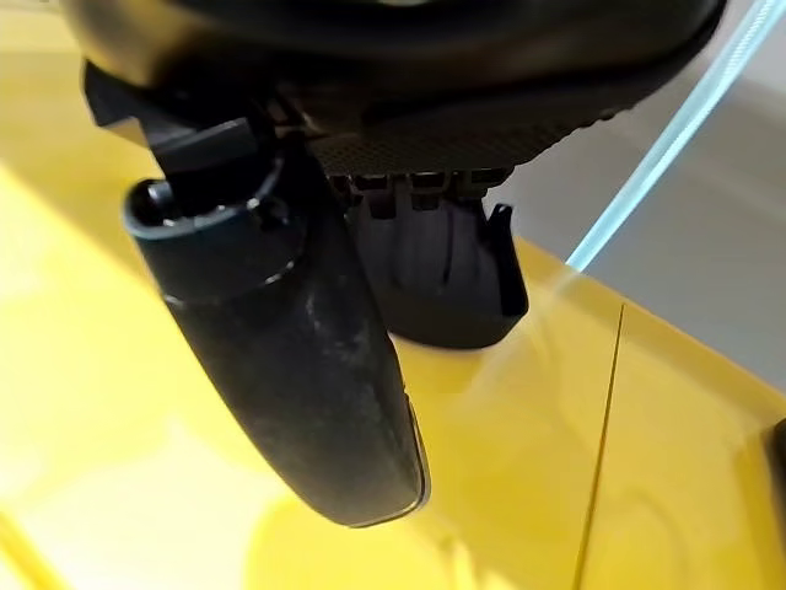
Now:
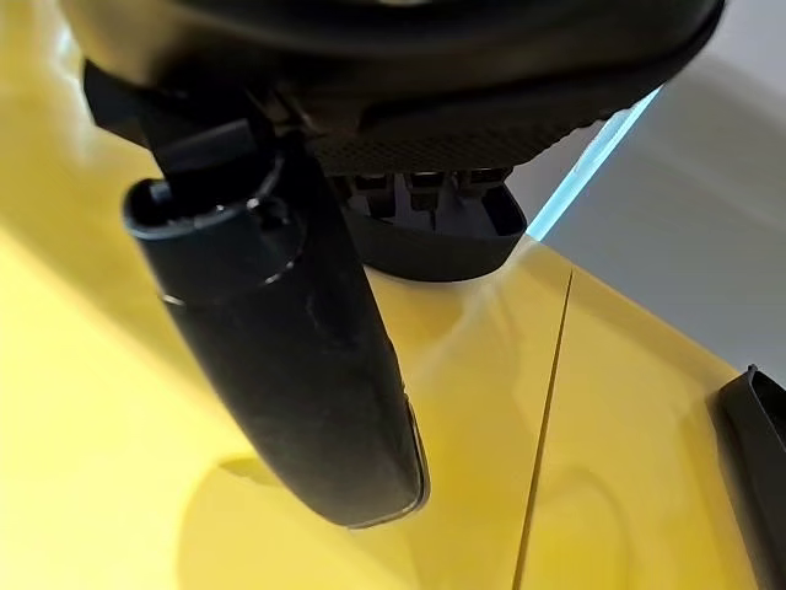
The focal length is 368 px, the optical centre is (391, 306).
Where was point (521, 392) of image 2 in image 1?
[576, 418]
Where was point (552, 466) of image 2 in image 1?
[608, 487]
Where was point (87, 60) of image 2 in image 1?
on the gripper
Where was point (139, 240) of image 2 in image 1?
on the gripper
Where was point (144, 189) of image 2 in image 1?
on the gripper
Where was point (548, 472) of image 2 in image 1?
[604, 492]
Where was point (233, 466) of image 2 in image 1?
hidden
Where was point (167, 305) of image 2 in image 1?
on the gripper
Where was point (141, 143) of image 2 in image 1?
on the gripper
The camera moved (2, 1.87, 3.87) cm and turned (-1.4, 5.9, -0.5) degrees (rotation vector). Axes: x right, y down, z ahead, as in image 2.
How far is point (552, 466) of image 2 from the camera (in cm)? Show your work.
Match in image 1: (608, 487)
Lens distortion: small
Corrected for the turn = (608, 487) rotated by (1.4, -5.9, 0.5) degrees = (556, 469)
Shift in x = 556 - 552 = 4 px, too small to triangulate
Estimated depth ≈ 21.1 cm
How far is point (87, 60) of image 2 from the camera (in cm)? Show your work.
Match in image 1: it moves with the camera, so can't triangulate
Estimated depth ≈ 4.8 cm
